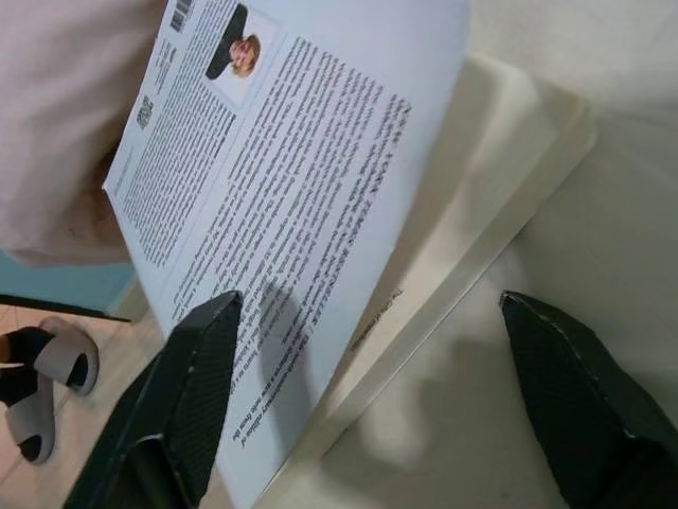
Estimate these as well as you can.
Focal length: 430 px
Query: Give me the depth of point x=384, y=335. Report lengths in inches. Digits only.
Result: 4.2
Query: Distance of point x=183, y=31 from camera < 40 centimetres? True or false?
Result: True.
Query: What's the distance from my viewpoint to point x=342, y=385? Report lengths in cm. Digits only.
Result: 10.9
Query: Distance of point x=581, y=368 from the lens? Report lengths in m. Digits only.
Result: 0.075
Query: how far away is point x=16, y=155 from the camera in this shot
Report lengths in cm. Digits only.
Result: 22.5
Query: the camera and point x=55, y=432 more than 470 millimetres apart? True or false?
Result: True.
